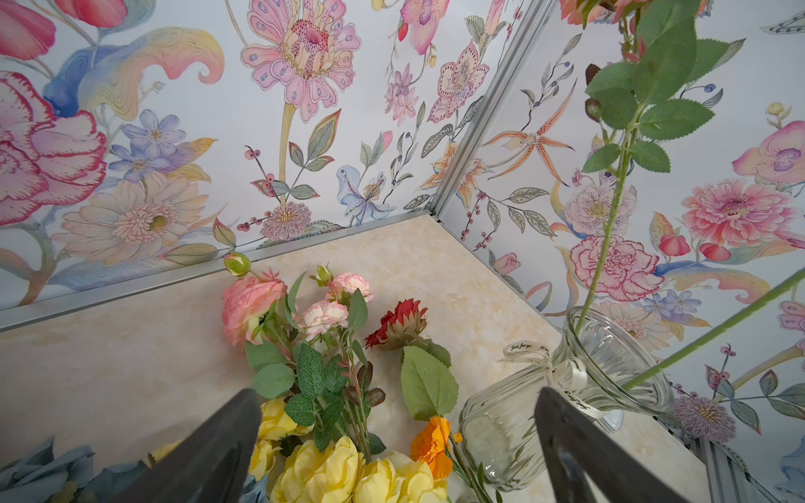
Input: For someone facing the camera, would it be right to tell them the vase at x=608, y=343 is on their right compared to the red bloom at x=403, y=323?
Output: no
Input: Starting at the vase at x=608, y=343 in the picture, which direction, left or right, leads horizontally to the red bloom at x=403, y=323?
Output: left
